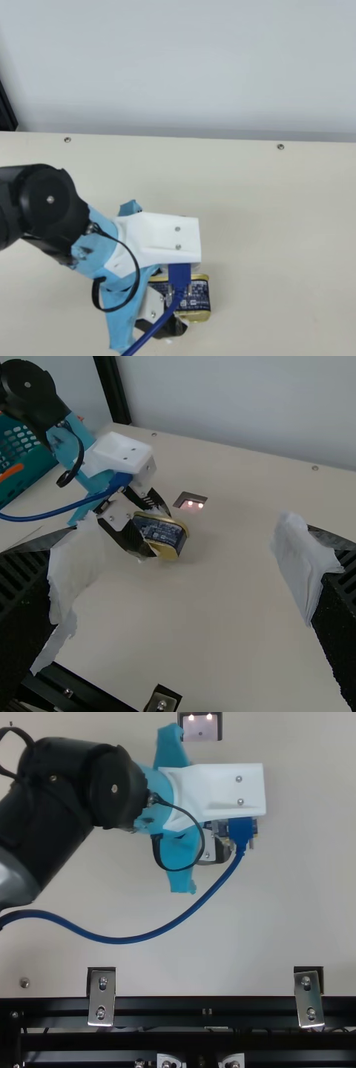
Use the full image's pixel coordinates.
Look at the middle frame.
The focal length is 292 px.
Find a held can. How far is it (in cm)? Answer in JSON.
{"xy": [162, 534], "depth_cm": 44.3}
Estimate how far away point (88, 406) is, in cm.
93.4
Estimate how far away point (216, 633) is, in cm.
44.5
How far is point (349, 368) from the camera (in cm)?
56.2
